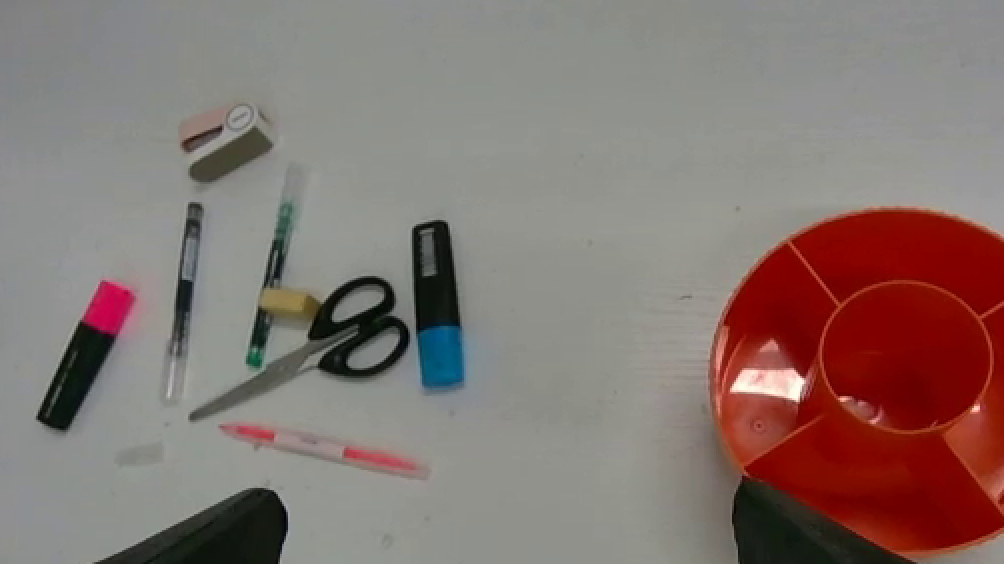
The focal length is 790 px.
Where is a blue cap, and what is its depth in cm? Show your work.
Pixel: (439, 343)
Edges: (439, 326), (443, 386)
Size in the image = √((443 - 439)² + (386 - 326)²) = 60 px
Actual size ≈ 3.5 cm
Depth = focal length × actual size / size in the image = 790 × 3.5 / 60 = 46.1 cm
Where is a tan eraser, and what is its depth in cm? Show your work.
Pixel: (283, 303)
Edges: (260, 300), (318, 306)
Size in the image = √((318 - 260)² + (306 - 300)²) = 58 px
Actual size ≈ 3.7 cm
Depth = focal length × actual size / size in the image = 790 × 3.7 / 58 = 50.4 cm
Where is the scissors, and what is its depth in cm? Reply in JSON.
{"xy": [345, 335], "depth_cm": 49.3}
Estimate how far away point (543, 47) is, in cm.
51.4
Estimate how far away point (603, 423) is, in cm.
44.5
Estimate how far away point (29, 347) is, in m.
0.553
